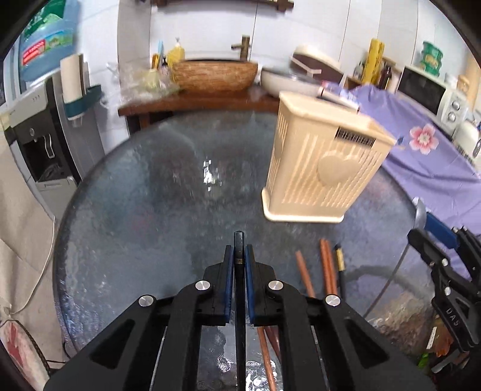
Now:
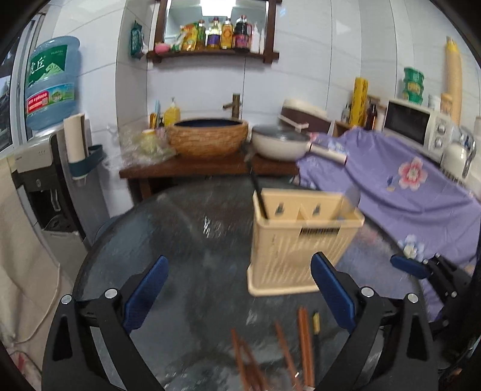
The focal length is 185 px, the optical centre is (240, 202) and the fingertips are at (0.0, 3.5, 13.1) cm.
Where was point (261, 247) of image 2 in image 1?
[289, 149]
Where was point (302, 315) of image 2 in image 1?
[325, 248]
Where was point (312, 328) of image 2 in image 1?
[336, 263]
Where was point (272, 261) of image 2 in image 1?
[299, 170]
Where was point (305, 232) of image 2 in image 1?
[341, 136]
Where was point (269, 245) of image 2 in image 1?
[300, 145]
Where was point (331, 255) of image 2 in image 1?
[360, 177]
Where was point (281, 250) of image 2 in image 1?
[312, 155]
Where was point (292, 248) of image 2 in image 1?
[325, 154]
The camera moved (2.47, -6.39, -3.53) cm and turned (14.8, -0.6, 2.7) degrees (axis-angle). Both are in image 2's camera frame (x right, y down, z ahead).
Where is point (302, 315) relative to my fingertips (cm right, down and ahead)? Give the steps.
Match in image 1: (325, 248)
Lens distortion: too large to triangulate
Depth: about 23.7 cm
Right of the camera: about 9.8 cm
Down from the camera: about 17.6 cm
From the fingertips = (right, down, depth) - fingertips = (9.8, 17.6, 23.7) - (0.0, 3.5, 13.1) = (9.8, 14.1, 10.6) cm
Between the fingers? no
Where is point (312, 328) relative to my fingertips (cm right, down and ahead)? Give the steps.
Match in image 1: (336, 263)
Lens distortion: too large to triangulate
Depth: about 22.1 cm
Right of the camera: about 11.3 cm
Down from the camera: about 19.5 cm
From the fingertips = (right, down, depth) - fingertips = (11.3, 19.5, 22.1) - (0.0, 3.5, 13.1) = (11.3, 16.0, 9.0) cm
Between the fingers? no
